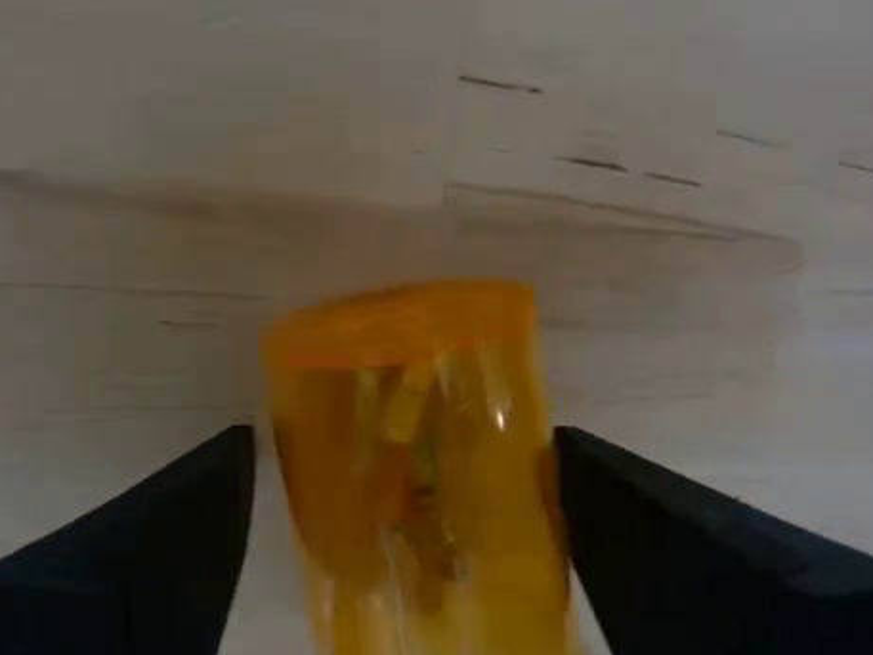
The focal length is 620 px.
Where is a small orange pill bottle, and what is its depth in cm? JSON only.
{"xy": [419, 476], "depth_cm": 8.9}
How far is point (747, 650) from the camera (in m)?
0.062
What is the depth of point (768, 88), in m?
0.108
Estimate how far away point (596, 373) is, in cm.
11.9
